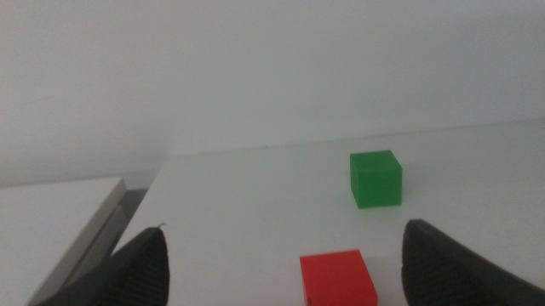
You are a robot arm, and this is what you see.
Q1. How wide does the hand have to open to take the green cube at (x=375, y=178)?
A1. 6.0 centimetres or so.

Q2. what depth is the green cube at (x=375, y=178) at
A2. It's 45.0 centimetres away.

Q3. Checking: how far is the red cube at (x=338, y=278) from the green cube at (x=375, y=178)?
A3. They're about 17.7 centimetres apart.

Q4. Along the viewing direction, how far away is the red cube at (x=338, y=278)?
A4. Roughly 30.3 centimetres from the viewpoint.

